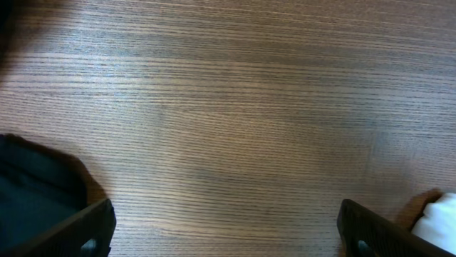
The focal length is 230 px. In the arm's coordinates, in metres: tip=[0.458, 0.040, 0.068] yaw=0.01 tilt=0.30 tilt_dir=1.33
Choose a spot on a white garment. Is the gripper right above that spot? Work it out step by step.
White garment: pixel (434, 228)
Where the gripper would land: (220, 157)
Error right in the image ≈ 0.182 m
Error up in the image ≈ -0.065 m
Image right, in the arm's axes = (cos(yaw), sin(yaw)) = (cos(0.01), sin(0.01)) = (1.000, 0.010)
Image up, in the arm's axes = (-sin(yaw), cos(yaw)) = (-0.010, 1.000)
Move = error right × image right + error up × image up = 0.182 × (1.000, 0.010) + (-0.065) × (-0.010, 1.000) = (0.183, -0.063) m
Target = tip + move = (0.458, 0.040) + (0.183, -0.063) = (0.641, -0.023) m
Length of the move = √(0.183² + (-0.063)²) = 0.194 m
Lined up (within 0.02 m)? 0.194 ≥ 0.02, so no
